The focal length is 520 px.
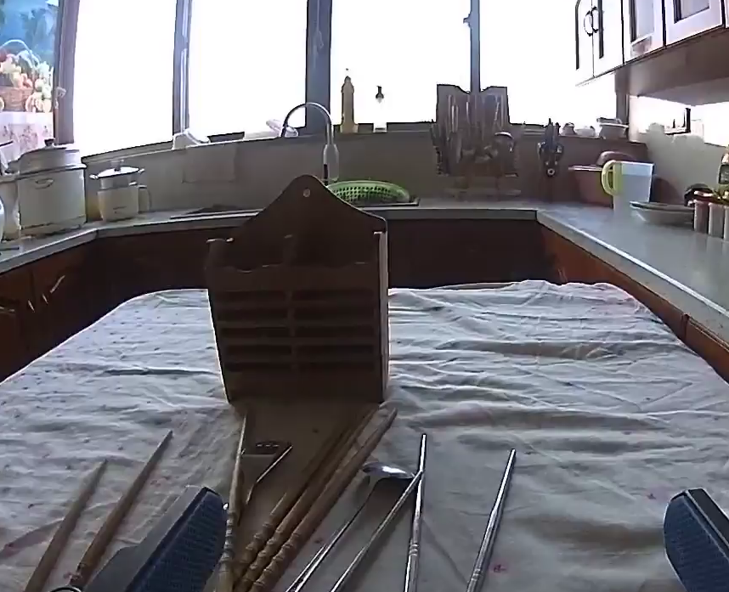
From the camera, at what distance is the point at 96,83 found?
2.21 m

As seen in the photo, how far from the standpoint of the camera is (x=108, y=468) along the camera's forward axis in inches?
13.24

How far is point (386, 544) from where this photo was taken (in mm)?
257

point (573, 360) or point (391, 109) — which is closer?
point (573, 360)

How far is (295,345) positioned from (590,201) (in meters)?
1.56

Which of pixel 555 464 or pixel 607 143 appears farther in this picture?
pixel 607 143

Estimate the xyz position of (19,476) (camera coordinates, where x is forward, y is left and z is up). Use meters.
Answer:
(0.318, 0.268, -0.127)

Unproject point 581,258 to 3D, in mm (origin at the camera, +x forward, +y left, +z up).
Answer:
(1002, -439, 81)

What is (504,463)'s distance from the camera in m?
0.32

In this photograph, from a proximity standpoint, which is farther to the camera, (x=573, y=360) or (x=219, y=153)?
(x=219, y=153)

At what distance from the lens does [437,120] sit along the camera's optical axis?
5.755 ft

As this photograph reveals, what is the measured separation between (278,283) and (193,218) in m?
1.29

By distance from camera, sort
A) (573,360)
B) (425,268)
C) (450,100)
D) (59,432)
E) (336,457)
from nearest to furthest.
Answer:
(336,457), (59,432), (573,360), (425,268), (450,100)

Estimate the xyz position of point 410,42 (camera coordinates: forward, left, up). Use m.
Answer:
(2.028, -0.163, 1.077)

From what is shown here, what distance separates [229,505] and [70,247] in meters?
1.48

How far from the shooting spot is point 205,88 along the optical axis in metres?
2.18

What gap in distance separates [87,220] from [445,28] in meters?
1.64

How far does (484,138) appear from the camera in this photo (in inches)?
67.84

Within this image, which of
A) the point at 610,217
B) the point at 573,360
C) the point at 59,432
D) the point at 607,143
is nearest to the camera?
the point at 59,432

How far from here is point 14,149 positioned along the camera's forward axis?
1.87 meters

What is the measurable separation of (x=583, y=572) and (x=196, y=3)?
2570 millimetres

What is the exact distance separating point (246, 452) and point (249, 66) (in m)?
2.15

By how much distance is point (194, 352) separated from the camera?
56.7 centimetres
